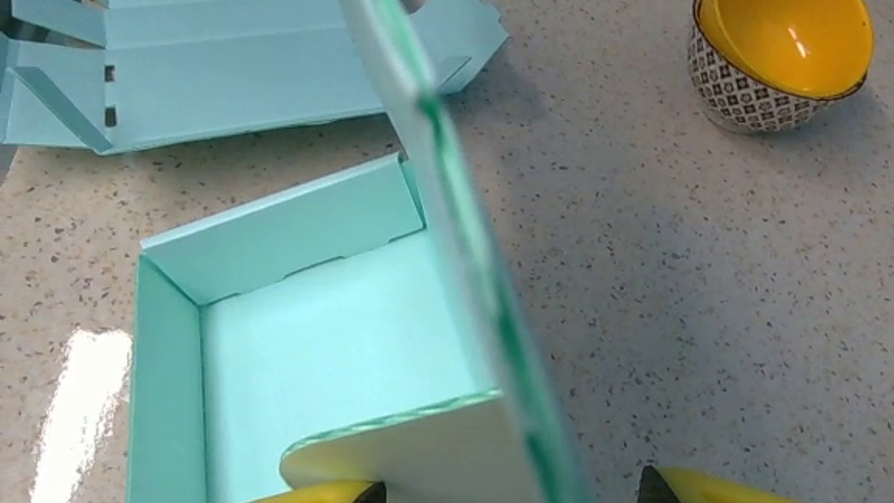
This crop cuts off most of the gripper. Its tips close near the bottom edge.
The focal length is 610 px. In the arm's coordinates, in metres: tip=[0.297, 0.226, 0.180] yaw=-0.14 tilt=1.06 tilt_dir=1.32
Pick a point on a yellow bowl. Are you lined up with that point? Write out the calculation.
Yellow bowl: at (786, 27)
Going straight down, the gripper lands at: (507, 499)
Offset right in the image ≈ 0.217 m
Offset up in the image ≈ 0.339 m
Image right, in the arm's axes = (cos(yaw), sin(yaw)) = (cos(-0.14), sin(-0.14)) = (0.990, -0.140)
Image up, in the arm's axes = (-sin(yaw), cos(yaw)) = (0.140, 0.990)
Move = offset right × image right + offset up × image up = 0.217 × (0.990, -0.140) + 0.339 × (0.140, 0.990) = (0.262, 0.305) m
Goal = tip + move = (0.297, 0.226) + (0.262, 0.305) = (0.559, 0.531) m
Distance to move = √(0.262² + 0.305²) = 0.402 m
Lined up (within 0.02 m)? 0.402 ≥ 0.02, so no
